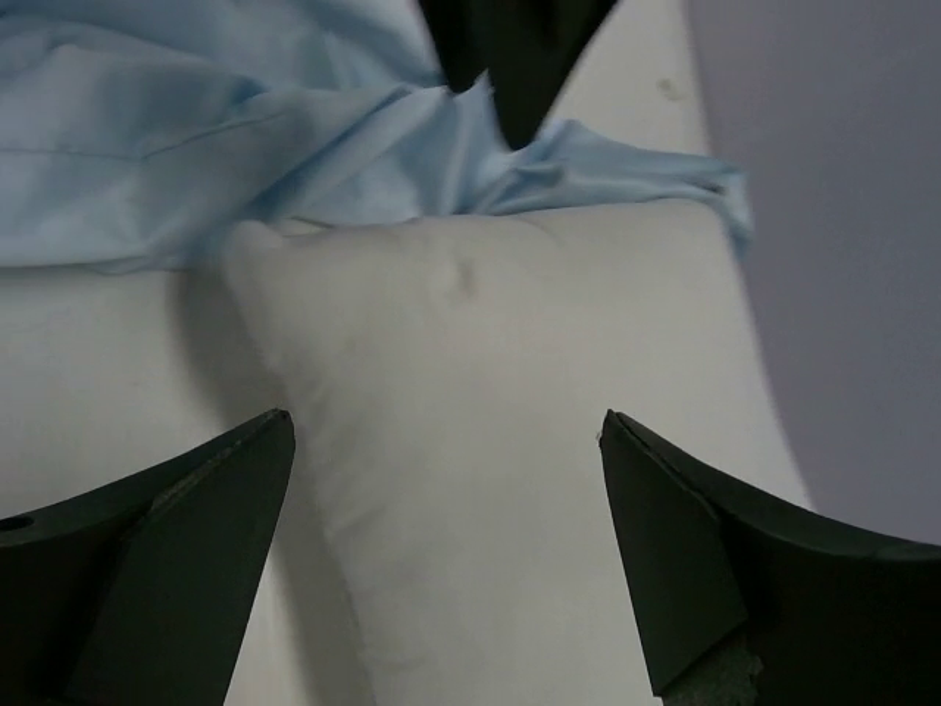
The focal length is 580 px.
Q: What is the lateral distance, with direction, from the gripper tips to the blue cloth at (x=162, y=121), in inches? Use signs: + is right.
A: -7.5
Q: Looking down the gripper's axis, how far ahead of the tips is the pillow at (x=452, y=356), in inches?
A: 4.6
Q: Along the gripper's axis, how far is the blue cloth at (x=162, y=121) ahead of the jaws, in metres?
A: 0.261
